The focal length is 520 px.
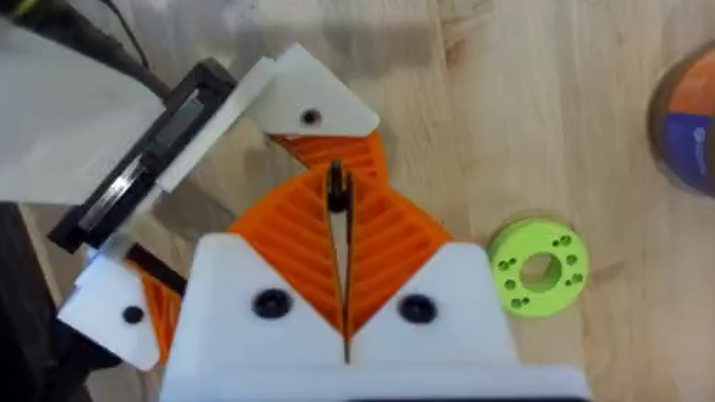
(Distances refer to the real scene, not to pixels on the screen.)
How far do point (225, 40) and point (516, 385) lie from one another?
0.350 m

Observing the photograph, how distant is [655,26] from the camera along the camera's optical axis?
431 millimetres

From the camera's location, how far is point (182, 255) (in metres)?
0.436

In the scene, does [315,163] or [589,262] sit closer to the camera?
[315,163]

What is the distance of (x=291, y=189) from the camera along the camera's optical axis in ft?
0.588

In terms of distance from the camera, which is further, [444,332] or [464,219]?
[464,219]

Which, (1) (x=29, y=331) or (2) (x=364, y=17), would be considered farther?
(1) (x=29, y=331)

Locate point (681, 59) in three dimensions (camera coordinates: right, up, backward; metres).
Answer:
(0.271, 0.119, -0.442)

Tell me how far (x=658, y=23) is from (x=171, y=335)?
17.12 inches

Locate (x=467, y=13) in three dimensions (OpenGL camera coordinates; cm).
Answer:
(8.7, 14.8, -40.8)

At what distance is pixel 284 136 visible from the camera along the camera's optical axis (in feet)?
0.789

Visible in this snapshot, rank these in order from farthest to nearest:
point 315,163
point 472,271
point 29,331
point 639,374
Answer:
point 29,331 → point 639,374 → point 315,163 → point 472,271

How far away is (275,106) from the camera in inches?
9.10

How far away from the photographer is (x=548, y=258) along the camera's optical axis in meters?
0.477

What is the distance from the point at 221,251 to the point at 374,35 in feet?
0.963

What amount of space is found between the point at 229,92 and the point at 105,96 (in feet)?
0.165

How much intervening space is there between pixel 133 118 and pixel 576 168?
376 mm

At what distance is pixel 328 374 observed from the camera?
4.42 inches

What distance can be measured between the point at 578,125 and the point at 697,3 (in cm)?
13.5

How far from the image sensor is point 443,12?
1.332ft

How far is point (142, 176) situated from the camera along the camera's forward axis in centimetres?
22.2

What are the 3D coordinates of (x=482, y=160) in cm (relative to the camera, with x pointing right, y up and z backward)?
(10.5, 3.4, -44.5)

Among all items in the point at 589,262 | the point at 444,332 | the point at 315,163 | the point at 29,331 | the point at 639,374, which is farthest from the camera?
the point at 29,331
